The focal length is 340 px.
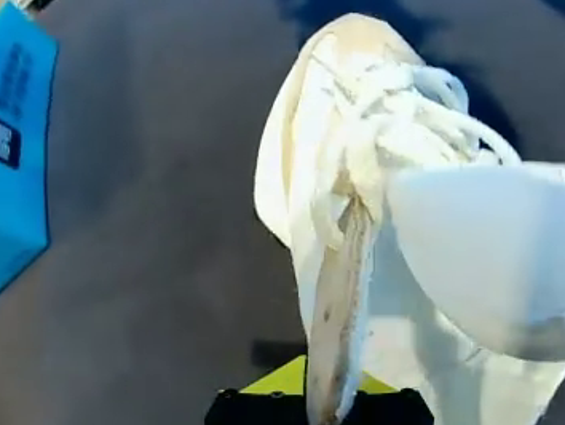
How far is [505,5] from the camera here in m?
0.229

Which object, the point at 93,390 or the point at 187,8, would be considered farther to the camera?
the point at 187,8

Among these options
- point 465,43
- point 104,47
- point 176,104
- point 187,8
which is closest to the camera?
point 465,43

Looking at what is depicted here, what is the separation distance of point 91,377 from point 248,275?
17.7cm

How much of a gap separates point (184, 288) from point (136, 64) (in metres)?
0.253

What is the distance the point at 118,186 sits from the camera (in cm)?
27.7

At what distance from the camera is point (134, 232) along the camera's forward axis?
257 millimetres

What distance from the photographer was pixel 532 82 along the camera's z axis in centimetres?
20.3

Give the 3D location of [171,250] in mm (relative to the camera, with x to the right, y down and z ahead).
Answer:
(-83, 27, 243)

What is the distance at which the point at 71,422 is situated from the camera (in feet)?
0.749

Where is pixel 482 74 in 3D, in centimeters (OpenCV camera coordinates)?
(15.4, -11.2, 21.6)

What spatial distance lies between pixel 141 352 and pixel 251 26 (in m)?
0.301

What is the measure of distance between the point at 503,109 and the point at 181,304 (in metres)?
0.277

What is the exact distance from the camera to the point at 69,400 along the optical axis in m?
0.235

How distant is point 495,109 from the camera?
0.206 m

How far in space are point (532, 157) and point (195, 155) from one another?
25.5 centimetres

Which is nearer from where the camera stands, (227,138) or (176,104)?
(227,138)

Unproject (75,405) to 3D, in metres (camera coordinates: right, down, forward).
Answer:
(-0.198, 0.171, 0.231)

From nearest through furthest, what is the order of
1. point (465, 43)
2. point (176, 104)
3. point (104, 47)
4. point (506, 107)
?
1. point (506, 107)
2. point (465, 43)
3. point (176, 104)
4. point (104, 47)

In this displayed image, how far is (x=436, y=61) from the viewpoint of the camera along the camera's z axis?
229mm

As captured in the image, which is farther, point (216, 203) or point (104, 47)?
point (104, 47)

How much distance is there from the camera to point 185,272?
9.23 inches

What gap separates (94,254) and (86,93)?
20.6 cm
